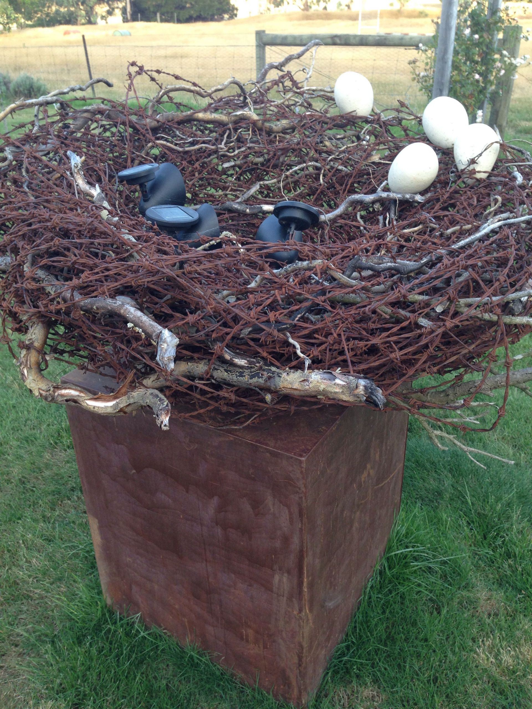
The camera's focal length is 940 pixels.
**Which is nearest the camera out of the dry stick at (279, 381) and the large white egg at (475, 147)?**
the dry stick

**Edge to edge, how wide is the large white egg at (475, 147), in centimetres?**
about 13.5 centimetres

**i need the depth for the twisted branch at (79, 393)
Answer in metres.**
about 1.974 metres

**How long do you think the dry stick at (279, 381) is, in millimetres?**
about 466 millimetres

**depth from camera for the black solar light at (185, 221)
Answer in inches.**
about 86.8 inches

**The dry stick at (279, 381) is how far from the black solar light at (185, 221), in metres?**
about 0.543 metres

